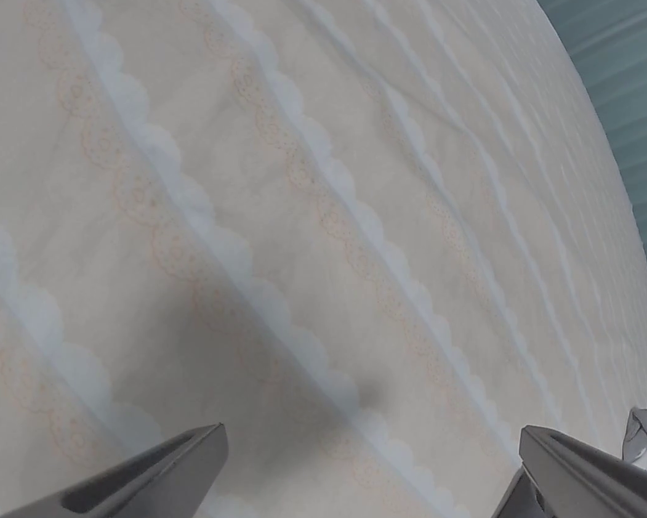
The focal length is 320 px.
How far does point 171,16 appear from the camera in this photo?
14.3cm

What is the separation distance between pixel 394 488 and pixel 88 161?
0.723 feet

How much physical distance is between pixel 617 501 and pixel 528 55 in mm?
677

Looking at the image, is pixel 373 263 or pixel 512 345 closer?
pixel 373 263

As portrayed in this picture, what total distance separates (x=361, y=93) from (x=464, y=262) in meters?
0.139

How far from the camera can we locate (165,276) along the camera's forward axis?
12.6cm

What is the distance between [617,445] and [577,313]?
353 millimetres

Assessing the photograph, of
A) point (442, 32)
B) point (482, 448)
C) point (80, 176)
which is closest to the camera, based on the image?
point (80, 176)

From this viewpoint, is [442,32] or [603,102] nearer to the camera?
[442,32]

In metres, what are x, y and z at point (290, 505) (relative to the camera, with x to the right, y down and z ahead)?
(-0.019, 0.113, 0.125)

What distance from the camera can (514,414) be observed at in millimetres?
221

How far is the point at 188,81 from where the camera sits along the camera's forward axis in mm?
143

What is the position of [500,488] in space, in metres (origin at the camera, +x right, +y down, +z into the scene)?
(0.139, 0.187, 0.196)

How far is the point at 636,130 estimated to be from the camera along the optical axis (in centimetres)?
90.5

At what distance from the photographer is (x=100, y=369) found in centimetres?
10.5

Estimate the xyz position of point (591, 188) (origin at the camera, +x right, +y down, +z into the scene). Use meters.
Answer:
(0.521, -0.148, 0.490)

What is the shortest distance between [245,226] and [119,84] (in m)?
0.089

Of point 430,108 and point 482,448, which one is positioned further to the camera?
point 430,108

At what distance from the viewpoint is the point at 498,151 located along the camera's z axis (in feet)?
0.929

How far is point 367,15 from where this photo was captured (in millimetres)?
231

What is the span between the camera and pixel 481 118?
0.925 feet

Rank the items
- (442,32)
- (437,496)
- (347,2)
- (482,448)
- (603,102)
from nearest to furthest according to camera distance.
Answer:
(437,496) < (482,448) < (347,2) < (442,32) < (603,102)

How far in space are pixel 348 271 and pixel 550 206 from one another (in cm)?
32.0
